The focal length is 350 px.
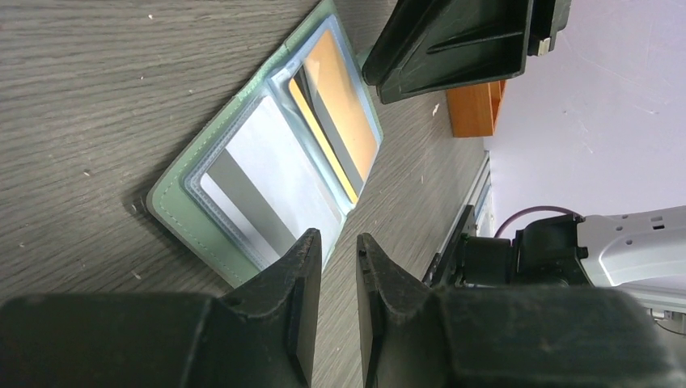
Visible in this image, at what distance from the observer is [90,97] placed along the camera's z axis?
0.100 m

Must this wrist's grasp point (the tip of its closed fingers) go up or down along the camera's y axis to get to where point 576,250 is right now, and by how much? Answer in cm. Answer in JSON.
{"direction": "down", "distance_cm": 3.9}

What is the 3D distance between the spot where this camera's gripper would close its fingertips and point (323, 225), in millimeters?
38

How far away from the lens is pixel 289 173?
16.1 centimetres

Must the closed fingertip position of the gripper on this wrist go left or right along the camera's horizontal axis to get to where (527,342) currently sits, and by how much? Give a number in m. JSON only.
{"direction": "right", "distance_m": 0.019}

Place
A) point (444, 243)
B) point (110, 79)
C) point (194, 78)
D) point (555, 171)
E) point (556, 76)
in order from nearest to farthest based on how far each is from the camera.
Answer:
point (110, 79) → point (194, 78) → point (444, 243) → point (556, 76) → point (555, 171)

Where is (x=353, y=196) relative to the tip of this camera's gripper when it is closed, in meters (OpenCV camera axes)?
(0.009, -0.018, 0.065)

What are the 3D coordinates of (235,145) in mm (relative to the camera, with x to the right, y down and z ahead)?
(-41, -19, 134)

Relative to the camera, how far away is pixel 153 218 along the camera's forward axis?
0.117 meters

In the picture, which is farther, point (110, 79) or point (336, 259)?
point (336, 259)

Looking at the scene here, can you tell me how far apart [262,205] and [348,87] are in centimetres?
9.8

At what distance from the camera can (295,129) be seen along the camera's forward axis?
166 millimetres

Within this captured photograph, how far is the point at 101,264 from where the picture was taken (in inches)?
4.08

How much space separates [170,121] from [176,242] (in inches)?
1.68

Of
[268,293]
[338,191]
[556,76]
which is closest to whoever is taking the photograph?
[268,293]

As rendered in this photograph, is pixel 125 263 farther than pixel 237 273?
No

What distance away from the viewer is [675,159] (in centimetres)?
55.5

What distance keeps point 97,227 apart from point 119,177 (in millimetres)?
16

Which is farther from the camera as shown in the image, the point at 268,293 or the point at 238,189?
the point at 238,189

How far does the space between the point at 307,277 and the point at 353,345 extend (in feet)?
0.539

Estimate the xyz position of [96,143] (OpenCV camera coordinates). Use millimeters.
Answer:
(-73, -16, 102)

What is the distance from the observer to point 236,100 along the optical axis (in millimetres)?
141

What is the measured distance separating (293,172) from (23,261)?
100mm

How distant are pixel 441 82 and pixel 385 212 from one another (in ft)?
0.370

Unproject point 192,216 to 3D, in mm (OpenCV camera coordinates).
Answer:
(-52, 7, 120)

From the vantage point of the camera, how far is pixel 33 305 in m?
0.034

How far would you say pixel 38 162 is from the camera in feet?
0.297
